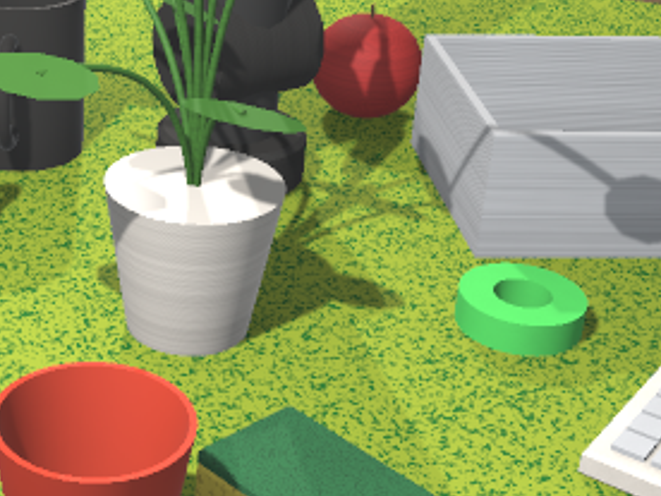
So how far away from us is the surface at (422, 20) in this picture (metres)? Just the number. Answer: 1.276
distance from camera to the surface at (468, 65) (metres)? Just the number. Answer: 1.010
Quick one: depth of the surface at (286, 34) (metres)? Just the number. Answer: 0.898
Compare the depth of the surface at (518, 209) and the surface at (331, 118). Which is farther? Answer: surface at (331, 118)
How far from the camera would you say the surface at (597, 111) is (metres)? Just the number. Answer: 1.045
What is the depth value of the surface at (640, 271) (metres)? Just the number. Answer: 0.896
